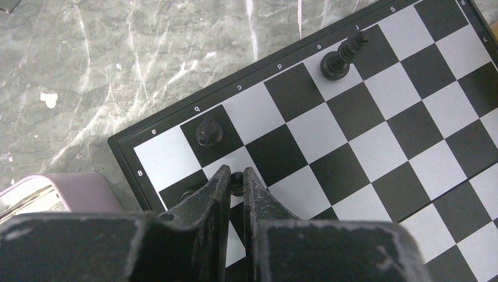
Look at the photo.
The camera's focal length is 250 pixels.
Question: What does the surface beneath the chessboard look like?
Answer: Grey with pale marble-like veins

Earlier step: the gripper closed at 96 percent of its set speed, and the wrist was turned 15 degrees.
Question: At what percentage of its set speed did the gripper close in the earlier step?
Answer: 96 percent

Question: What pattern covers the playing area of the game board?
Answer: Black and white checkered squares

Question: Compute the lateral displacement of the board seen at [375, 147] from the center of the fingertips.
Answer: Right 0.09 m.

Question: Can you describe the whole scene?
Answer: A dark gripper reaches in from the bottom edge over a chessboard with a black border. A few black chess pieces stand on the board, including a tall one near its upper edge. Part of a pinkish object shows at the lower left, and the surface underneath is grey and marbled.

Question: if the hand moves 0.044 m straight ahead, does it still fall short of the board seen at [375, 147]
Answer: No.

